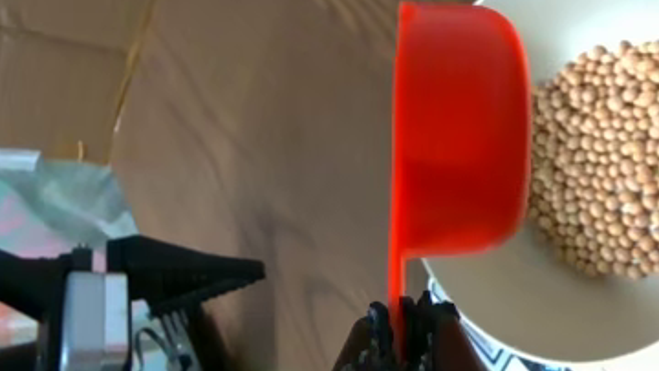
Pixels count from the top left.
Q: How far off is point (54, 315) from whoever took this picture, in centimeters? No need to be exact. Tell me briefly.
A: 26 cm.
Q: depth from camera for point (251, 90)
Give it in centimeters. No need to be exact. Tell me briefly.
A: Somewhere near 66 cm.
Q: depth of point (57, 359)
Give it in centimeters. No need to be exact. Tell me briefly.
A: Around 26 cm.
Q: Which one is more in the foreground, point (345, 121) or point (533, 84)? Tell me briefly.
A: Point (533, 84), I think.
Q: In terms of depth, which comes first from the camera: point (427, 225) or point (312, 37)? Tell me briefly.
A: Point (427, 225) is closest.
